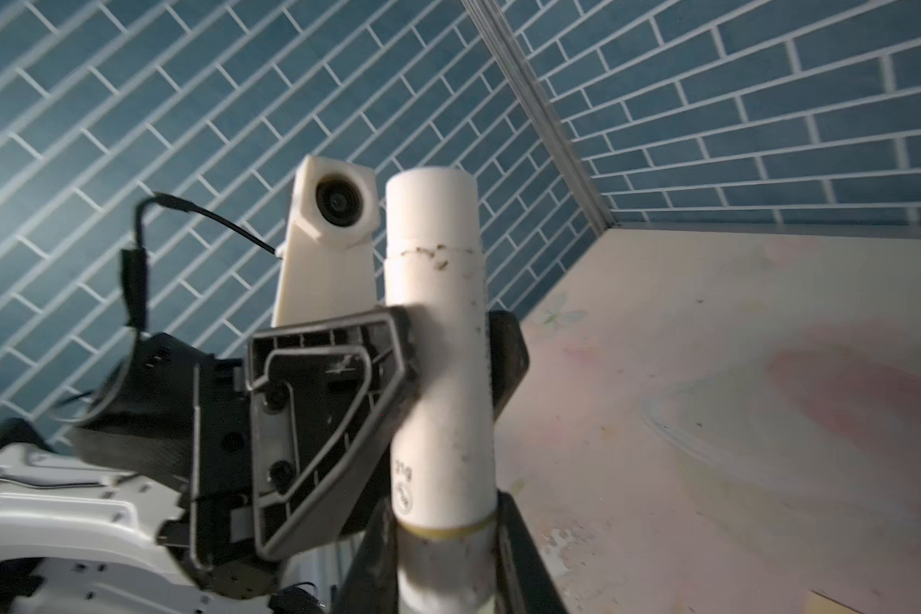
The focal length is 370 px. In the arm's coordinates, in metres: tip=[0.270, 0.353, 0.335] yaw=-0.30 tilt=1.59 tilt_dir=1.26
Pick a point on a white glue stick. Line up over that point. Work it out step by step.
White glue stick: pixel (445, 495)
Where the gripper would land: (437, 513)
Error right in the image: about 0.012 m
Error up in the image: about -0.009 m (measured in the arm's xy plane; from this camera angle, the point appears above the landing spot)
Image right, in the arm's axes = (cos(yaw), sin(yaw)) = (cos(-0.30), sin(-0.30)) = (0.955, -0.296)
Image up, in the arm's axes = (-sin(yaw), cos(yaw)) = (0.296, 0.955)
Move = error right * image right + error up * image up = 0.012 * (0.955, -0.296) + (-0.009) * (0.296, 0.955) = (0.009, -0.012) m
Goal = tip + move = (0.270, 0.353) + (0.009, -0.012) = (0.279, 0.341) m
Distance to move = sqrt(0.009^2 + (-0.012)^2) = 0.015 m
Lined up already (within 0.02 m)? 0.015 < 0.02, so yes
